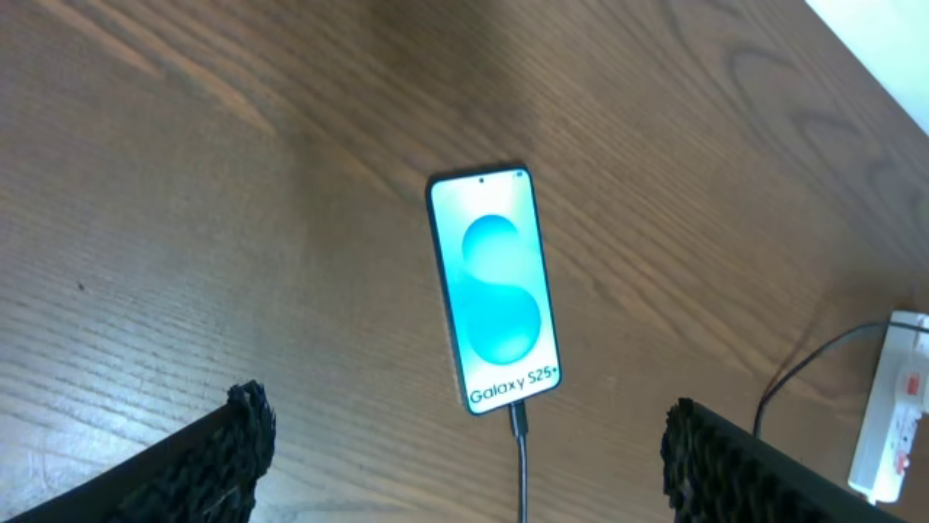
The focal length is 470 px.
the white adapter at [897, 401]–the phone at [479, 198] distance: 0.52 metres
